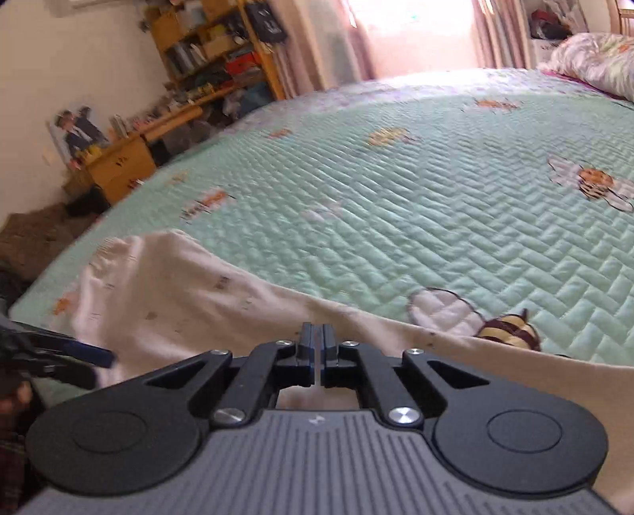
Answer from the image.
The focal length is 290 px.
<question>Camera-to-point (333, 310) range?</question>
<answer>18.7 centimetres</answer>
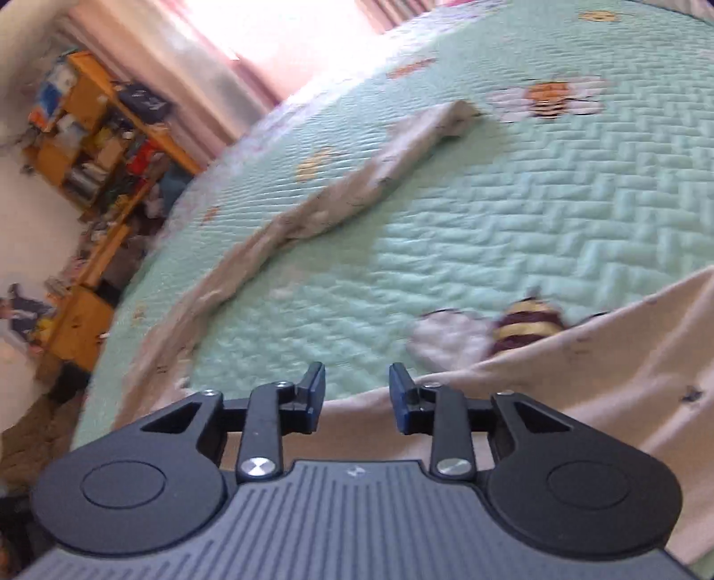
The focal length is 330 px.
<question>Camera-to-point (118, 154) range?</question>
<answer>180.8 centimetres</answer>
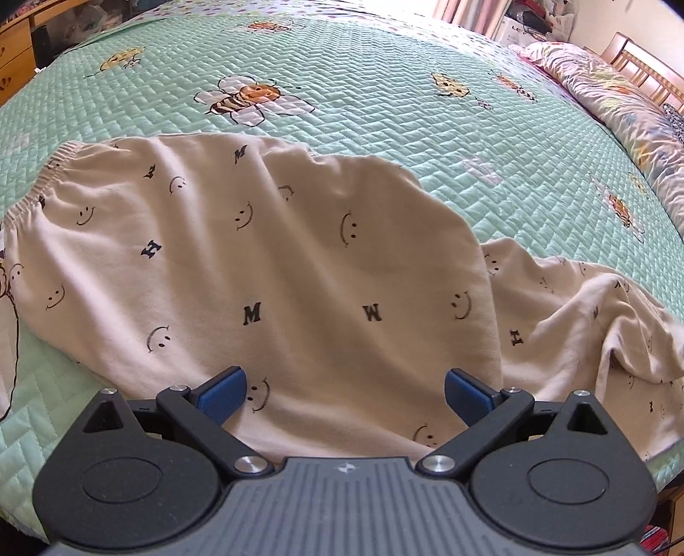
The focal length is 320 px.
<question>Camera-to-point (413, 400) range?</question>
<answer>16.0 centimetres</answer>
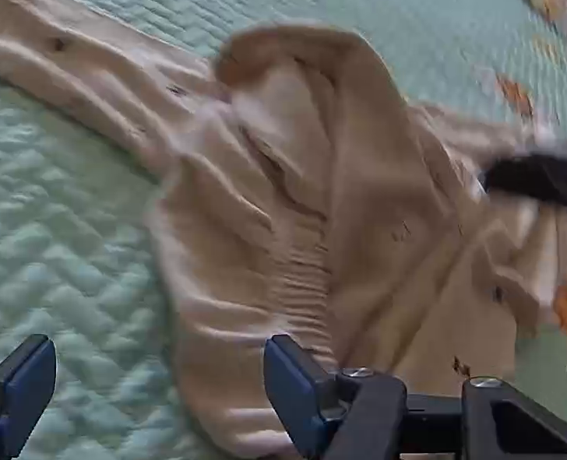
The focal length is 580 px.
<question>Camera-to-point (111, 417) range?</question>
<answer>20.4 centimetres</answer>
